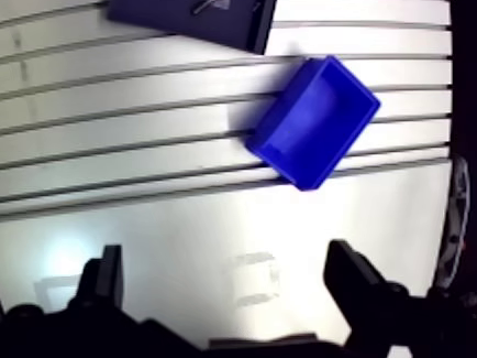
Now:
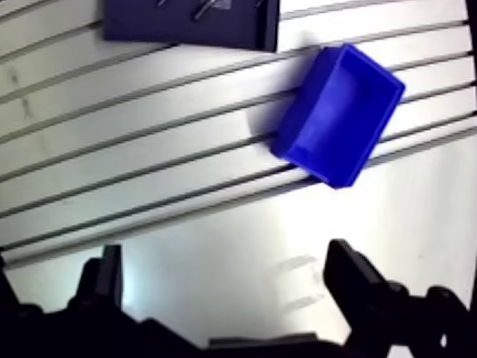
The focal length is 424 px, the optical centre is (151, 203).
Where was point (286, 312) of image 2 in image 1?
[239, 307]
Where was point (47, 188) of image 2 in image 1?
[31, 151]
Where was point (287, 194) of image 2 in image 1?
[255, 190]
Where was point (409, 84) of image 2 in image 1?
[385, 104]
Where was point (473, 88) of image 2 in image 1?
[447, 120]
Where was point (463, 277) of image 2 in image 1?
hidden
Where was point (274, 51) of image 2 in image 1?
[262, 54]
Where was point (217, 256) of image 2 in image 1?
[181, 239]
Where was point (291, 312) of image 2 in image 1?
[244, 308]
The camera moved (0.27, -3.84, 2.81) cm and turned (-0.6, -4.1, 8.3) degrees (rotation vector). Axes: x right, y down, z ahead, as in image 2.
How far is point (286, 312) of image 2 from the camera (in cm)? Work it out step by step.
Match in image 1: (239, 307)
Lens distortion: too large to triangulate
Estimated depth ~ 63.6 cm
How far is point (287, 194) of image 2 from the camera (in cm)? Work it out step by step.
Match in image 1: (255, 190)
Lens distortion: too large to triangulate
Estimated depth ~ 56.4 cm
